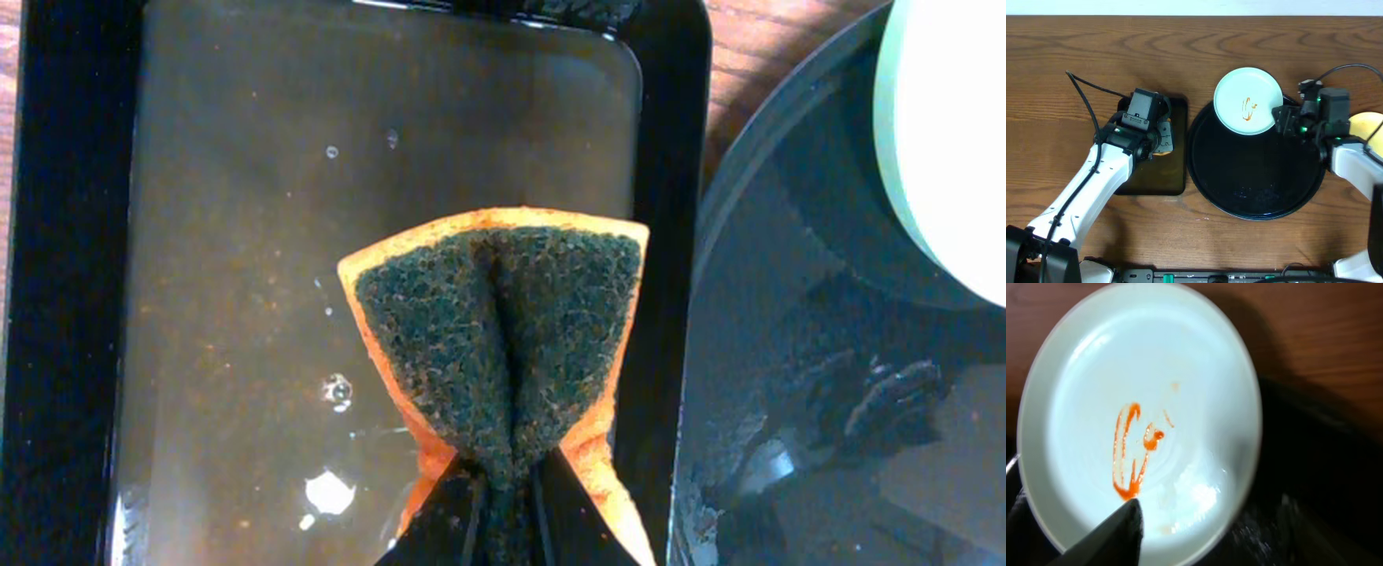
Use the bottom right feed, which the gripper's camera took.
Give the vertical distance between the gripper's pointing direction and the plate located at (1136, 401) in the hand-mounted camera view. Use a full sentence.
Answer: To bring the jaws onto the plate located at (1136, 401) vertically in the wrist view, the gripper should travel 1.1 cm up.
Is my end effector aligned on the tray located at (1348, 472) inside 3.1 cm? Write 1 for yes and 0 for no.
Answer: 0
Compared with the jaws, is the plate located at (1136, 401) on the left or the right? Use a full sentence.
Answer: To reach the plate located at (1136, 401), the hand has to go left.
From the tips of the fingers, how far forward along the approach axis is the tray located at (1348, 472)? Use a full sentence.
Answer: Along where the gripper points, the separation between its tips and the tray located at (1348, 472) is 3.5 cm.
